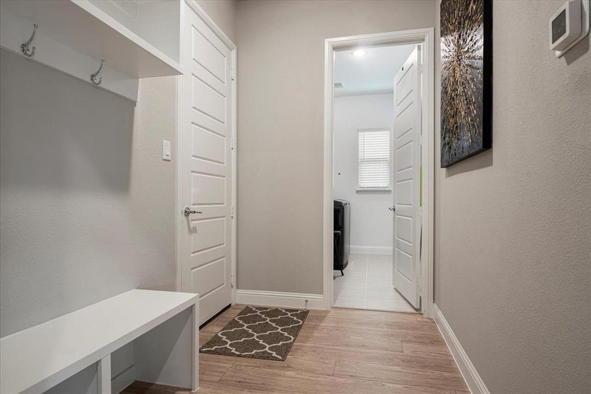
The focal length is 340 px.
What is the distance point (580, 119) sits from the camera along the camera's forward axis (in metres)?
0.85

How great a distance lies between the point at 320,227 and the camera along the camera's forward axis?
9.68 ft

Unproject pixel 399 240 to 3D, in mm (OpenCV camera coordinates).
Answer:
(1040, 430, 3422)

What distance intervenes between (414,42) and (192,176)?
82.6 inches

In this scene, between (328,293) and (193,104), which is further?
(328,293)

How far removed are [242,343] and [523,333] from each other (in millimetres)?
1630

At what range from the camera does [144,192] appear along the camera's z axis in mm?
1881

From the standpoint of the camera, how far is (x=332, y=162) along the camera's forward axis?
2963 millimetres

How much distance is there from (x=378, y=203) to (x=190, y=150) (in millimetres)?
4126

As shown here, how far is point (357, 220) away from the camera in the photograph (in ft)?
19.4

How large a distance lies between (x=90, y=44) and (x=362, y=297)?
2918mm

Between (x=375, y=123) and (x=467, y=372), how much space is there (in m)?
4.64

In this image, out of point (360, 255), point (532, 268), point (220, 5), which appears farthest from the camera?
point (360, 255)

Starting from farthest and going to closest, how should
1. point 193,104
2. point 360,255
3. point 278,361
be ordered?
1. point 360,255
2. point 193,104
3. point 278,361

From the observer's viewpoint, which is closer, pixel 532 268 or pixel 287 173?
pixel 532 268

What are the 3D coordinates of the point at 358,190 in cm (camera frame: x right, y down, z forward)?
(109, -12, 590)

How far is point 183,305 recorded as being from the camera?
160cm

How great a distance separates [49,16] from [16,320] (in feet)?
3.44

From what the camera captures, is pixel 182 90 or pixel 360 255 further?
pixel 360 255

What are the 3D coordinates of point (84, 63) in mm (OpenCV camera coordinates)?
(-894, -566, 1450)

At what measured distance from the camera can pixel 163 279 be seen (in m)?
2.04

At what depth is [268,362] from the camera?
2.01 m

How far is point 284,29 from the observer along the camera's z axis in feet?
9.95
